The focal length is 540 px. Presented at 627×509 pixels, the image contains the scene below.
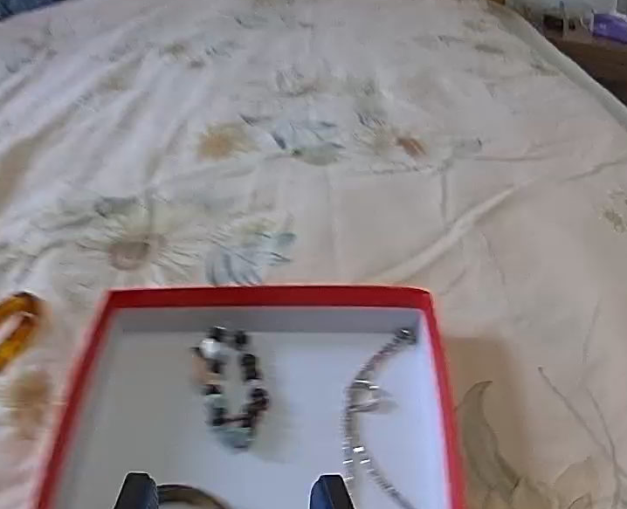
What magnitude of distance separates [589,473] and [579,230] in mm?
221

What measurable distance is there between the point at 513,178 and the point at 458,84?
29.8cm

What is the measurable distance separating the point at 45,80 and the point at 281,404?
885mm

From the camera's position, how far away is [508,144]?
1.840 ft

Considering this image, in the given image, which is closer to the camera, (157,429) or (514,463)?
(514,463)

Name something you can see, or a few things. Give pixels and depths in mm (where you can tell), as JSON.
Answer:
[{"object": "red-rimmed box", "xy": [272, 294], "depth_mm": 331}, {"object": "silver chain necklace", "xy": [353, 415]}, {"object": "dark beaded bracelet", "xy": [233, 390]}]

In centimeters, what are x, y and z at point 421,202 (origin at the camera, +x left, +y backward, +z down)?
(-9.2, -45.5, -4.6)

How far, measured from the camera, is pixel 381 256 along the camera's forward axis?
40.1 centimetres

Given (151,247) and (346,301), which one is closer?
(346,301)

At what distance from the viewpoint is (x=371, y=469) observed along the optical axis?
27.3 cm

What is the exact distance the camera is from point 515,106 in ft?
2.161

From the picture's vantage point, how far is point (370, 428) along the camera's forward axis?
29.3 centimetres

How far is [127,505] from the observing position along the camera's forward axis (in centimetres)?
9.0

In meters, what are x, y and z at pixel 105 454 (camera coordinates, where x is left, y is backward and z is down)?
(0.120, -0.279, 0.114)

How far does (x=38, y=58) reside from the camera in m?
1.054

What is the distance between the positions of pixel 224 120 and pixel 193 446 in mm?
448

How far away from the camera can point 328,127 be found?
600mm

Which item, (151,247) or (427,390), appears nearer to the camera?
(427,390)
